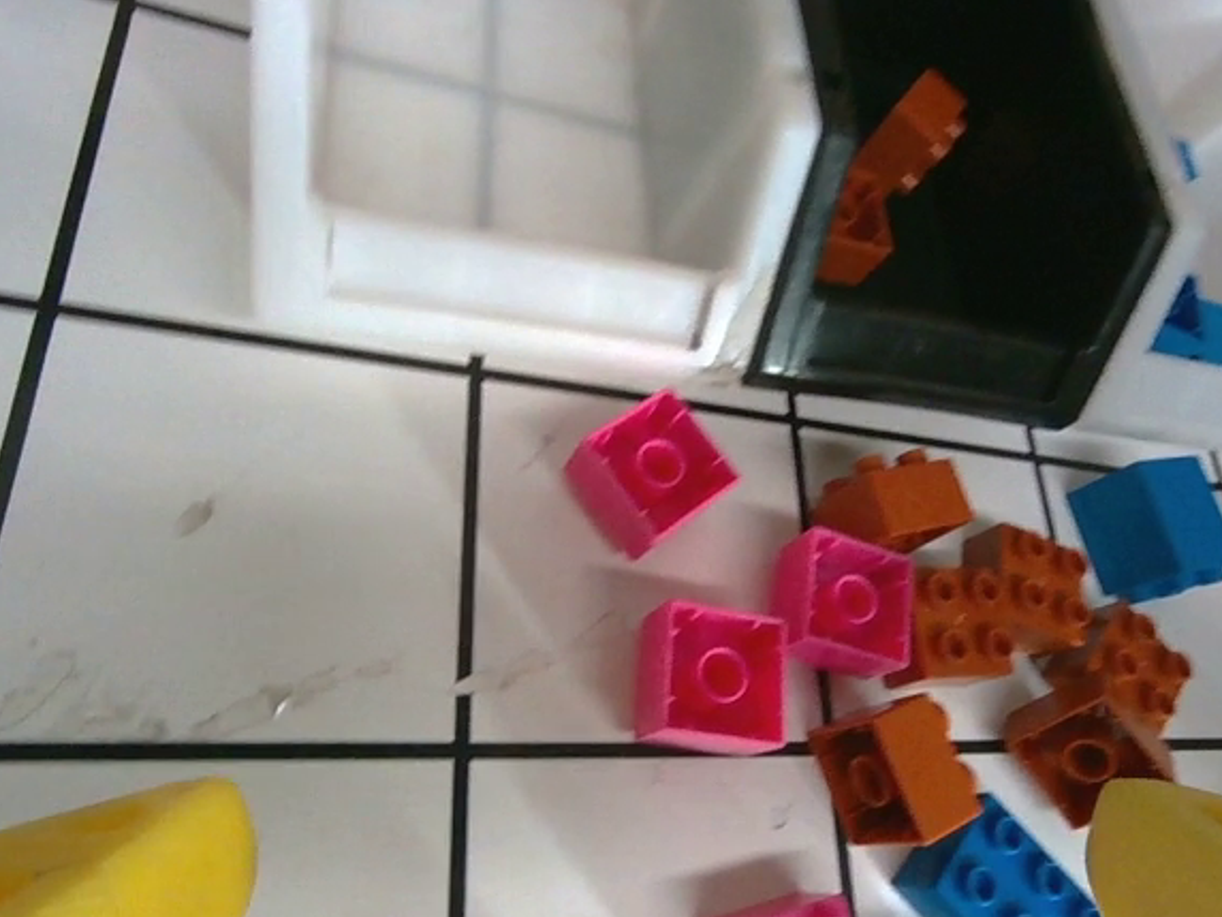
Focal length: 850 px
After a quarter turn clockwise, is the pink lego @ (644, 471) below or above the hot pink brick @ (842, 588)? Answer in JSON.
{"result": "above"}
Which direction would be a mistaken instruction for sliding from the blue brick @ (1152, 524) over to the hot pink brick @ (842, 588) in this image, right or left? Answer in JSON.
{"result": "right"}
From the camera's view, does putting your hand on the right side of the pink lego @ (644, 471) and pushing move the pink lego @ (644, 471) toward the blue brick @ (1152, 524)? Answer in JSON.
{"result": "no"}
